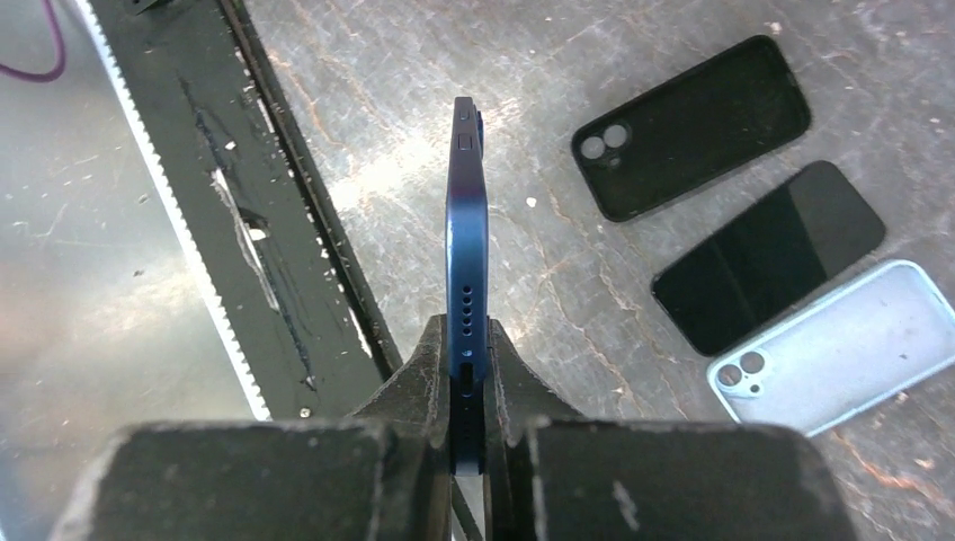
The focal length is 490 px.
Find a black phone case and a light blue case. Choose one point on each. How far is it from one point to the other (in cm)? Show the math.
Black phone case: at (631, 188), depth: about 35.4 cm
Light blue case: at (866, 340), depth: about 32.8 cm
Offset across the image: about 18.8 cm
Depth offset = 35.4 - 32.8 = 2.6 cm
Distance = sqrt(offset across the image^2 + depth offset^2) = sqrt(18.8^2 + 2.6^2) = 19.0 cm
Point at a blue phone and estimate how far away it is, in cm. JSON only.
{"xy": [465, 220], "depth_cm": 8.6}
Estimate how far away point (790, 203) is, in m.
0.331
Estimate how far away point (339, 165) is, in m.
0.404
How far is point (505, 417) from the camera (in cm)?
7.7
